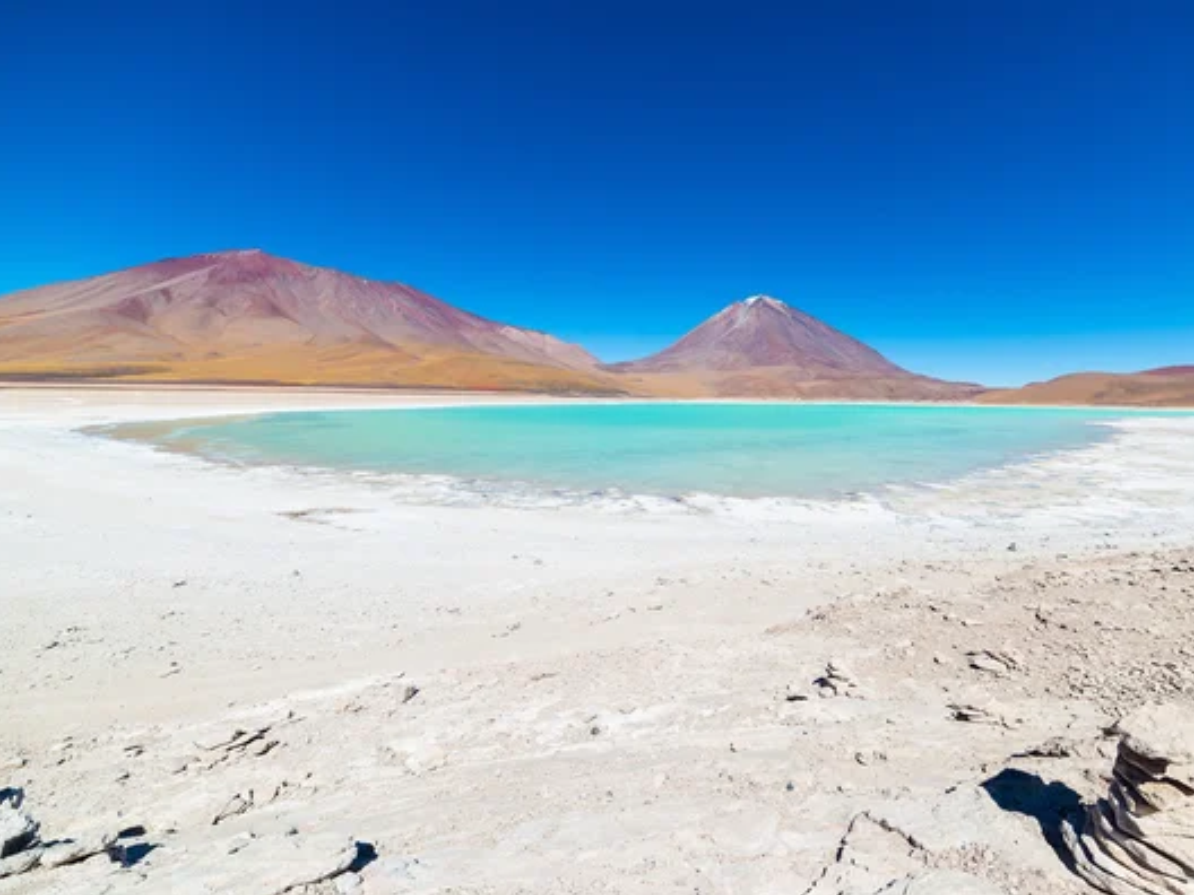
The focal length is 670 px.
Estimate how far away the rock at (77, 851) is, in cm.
243.8
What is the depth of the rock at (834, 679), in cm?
436.3
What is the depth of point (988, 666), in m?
4.510
